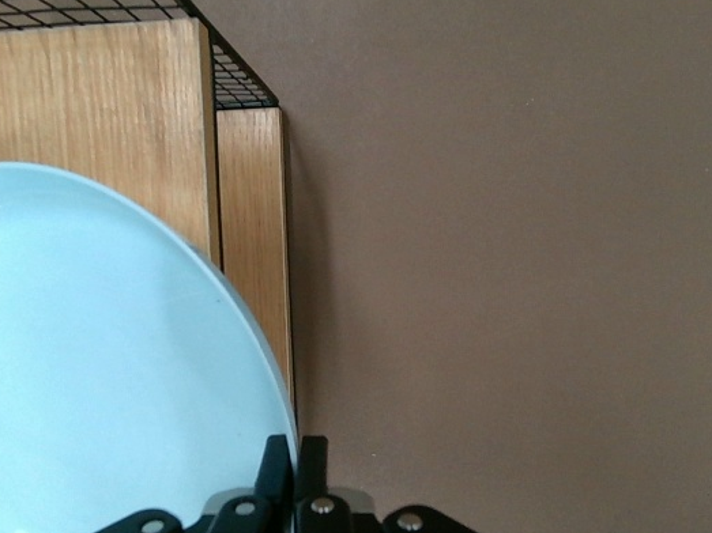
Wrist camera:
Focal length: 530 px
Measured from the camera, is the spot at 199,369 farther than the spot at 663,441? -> no
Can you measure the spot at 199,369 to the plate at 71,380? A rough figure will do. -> The plate at 71,380 lies at a distance from the spot at 199,369 of about 0.05 metres.
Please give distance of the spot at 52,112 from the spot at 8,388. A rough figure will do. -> The segment joining the spot at 52,112 and the spot at 8,388 has a length of 0.10 metres.
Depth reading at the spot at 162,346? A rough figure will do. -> From the viewpoint of this photo, the spot at 162,346 is 0.16 metres away.
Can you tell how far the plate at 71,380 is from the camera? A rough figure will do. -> The picture puts the plate at 71,380 at a depth of 0.17 metres.
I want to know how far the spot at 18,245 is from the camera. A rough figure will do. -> The spot at 18,245 is at a depth of 0.16 metres.
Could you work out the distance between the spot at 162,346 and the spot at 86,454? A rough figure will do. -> Going straight from the spot at 162,346 to the spot at 86,454 covers 0.05 metres.
